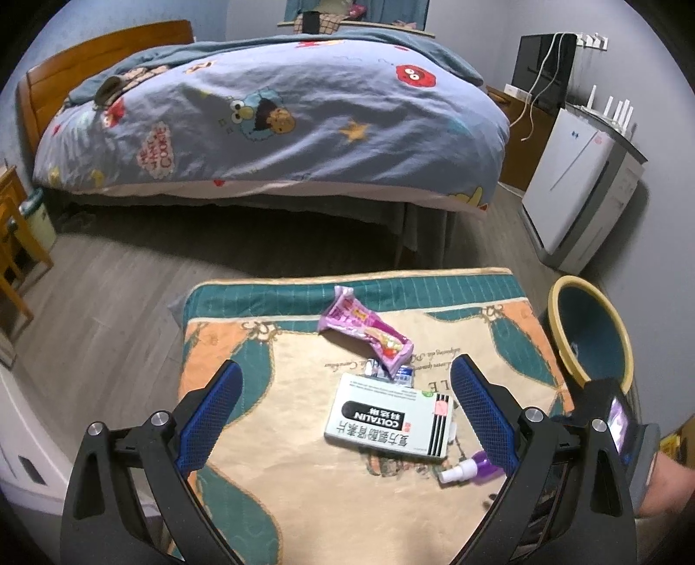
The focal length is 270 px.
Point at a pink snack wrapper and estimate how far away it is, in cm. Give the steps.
Position in the image: (346, 316)
Edge pixels: (329, 306), (411, 354)
Size in the image = √((411 - 329)² + (354 - 306)²) = 95 px
Actual size ≈ 11.1 cm
Distance = focal length · actual size / size in the image = 270 · 11.1 / 95 = 31.5 cm
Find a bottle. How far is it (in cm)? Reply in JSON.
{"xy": [476, 467], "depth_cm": 20.5}
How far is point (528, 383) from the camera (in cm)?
29.1
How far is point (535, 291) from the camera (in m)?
0.73
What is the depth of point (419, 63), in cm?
38.9
